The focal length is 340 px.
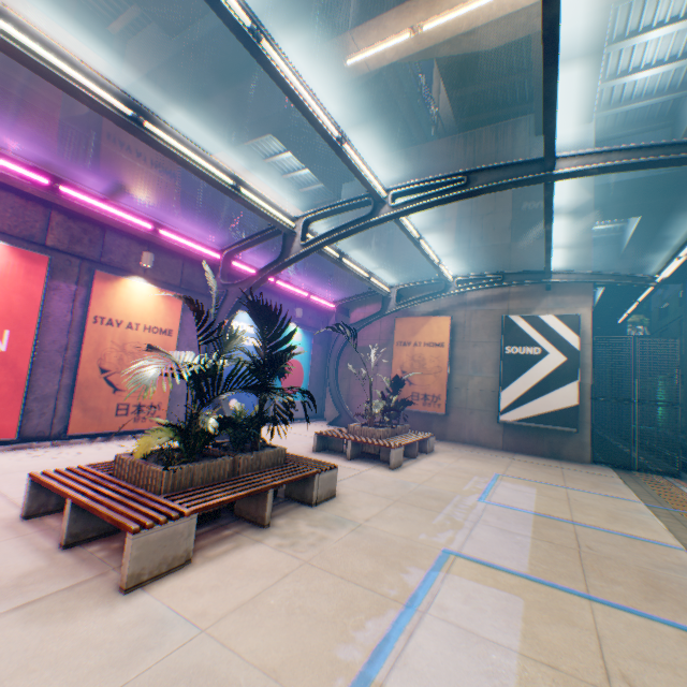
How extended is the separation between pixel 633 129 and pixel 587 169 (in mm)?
14941

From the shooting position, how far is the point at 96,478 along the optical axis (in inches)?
185

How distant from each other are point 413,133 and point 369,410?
1534 centimetres

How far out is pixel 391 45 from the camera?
1025 cm

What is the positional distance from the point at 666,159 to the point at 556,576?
6945 millimetres

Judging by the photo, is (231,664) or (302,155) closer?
(231,664)

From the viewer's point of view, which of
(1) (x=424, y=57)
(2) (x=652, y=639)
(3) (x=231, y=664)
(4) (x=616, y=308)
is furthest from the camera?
(4) (x=616, y=308)

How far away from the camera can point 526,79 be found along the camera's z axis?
14477 millimetres

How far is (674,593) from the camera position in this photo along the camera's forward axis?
4.28m

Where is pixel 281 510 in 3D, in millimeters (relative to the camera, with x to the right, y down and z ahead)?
(-1035, 2800, 5762)

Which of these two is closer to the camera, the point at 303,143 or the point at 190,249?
the point at 190,249

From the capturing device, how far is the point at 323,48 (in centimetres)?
1067

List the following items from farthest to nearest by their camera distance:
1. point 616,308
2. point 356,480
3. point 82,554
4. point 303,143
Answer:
point 616,308 > point 303,143 > point 356,480 > point 82,554

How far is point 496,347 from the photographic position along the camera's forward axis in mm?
15055

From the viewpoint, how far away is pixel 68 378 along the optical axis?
8.78 meters

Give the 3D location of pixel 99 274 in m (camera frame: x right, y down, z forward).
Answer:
(-6.55, -1.86, 9.21)

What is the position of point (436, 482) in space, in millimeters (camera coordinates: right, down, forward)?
(2258, 3380, 8352)

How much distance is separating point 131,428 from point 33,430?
2213 mm

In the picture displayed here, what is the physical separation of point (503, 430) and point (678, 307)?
1375 inches

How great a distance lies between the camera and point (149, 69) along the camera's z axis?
1295 centimetres

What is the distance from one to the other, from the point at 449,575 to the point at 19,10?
20.4 meters

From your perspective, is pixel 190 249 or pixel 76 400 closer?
pixel 76 400

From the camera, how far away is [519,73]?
1402 cm
